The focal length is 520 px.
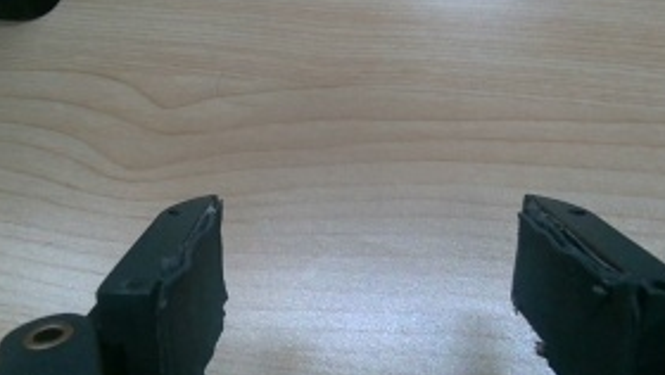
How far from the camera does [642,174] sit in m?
0.15

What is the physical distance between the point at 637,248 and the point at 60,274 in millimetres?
146

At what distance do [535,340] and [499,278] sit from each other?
1.8 centimetres

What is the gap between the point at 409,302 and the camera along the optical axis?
0.451 ft

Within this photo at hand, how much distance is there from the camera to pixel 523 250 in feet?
0.31

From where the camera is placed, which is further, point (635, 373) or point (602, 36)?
point (602, 36)

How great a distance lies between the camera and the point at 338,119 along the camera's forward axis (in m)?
0.17

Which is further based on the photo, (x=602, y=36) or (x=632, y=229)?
(x=602, y=36)

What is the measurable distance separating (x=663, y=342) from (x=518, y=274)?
0.104 feet

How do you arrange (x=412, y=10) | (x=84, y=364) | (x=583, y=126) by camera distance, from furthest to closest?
1. (x=412, y=10)
2. (x=583, y=126)
3. (x=84, y=364)

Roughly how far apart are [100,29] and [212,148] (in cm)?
7.6

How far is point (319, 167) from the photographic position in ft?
0.53

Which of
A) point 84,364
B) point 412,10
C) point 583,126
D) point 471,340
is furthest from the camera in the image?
point 412,10

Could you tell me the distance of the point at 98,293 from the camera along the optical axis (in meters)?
0.07

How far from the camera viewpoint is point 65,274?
0.15 meters

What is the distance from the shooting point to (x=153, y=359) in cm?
6.8

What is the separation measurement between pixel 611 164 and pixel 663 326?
3.89 inches

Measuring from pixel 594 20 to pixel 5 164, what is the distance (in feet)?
0.68

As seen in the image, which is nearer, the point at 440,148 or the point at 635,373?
the point at 635,373

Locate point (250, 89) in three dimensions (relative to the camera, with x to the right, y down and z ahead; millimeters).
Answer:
(-28, -34, 178)

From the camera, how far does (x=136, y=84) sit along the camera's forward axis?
0.18 m

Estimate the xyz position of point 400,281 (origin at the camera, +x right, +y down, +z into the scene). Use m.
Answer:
(0.018, 0.026, 0.141)

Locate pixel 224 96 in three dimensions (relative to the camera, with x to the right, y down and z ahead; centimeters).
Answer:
(-3.7, -3.1, 17.7)
